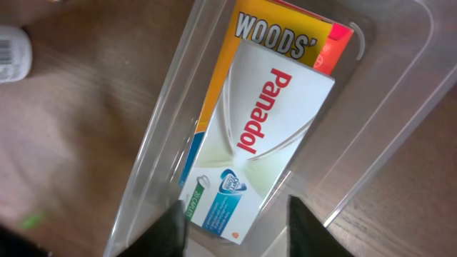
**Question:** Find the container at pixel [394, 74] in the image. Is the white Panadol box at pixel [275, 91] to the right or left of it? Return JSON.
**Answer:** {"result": "left"}

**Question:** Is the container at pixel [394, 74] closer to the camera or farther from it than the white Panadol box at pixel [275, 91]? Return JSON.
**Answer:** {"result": "farther"}

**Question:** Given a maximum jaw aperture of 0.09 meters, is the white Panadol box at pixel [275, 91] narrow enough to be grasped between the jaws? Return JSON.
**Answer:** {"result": true}

